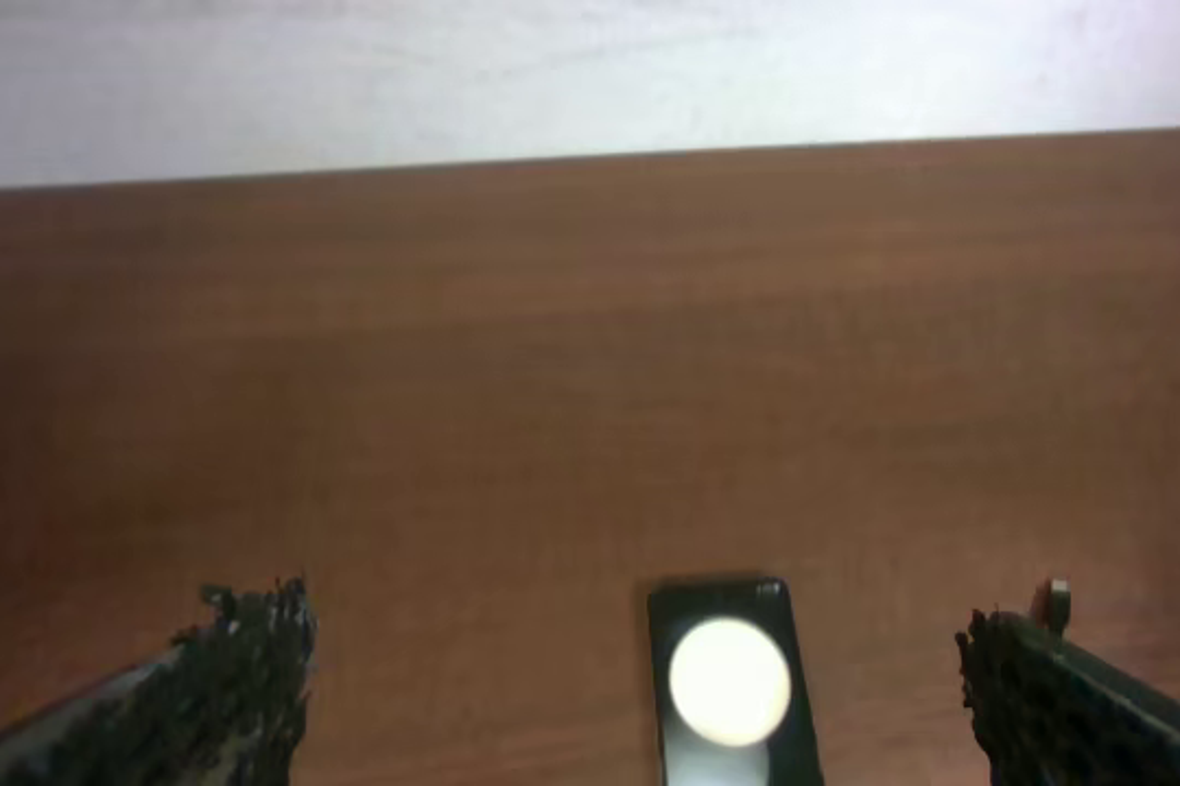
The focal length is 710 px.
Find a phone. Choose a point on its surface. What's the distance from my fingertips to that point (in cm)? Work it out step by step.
Where the fingertips would meet: pixel (646, 646), depth ≈ 9.5 cm
Phone: pixel (726, 656), depth ≈ 33.5 cm
Forward = object depth − fingertip depth = 33.5 − 9.5 = 24.0 cm
Right of the fingertips ≈ 3.6 cm
Down from the fingertips ≈ 9.0 cm
Straight-line distance = √(forward² + right² + down²) = √(24.0² + 3.6² + 9.0²) = 25.9 cm
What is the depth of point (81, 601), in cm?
34.2
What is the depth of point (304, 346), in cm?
42.9
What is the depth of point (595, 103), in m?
0.50
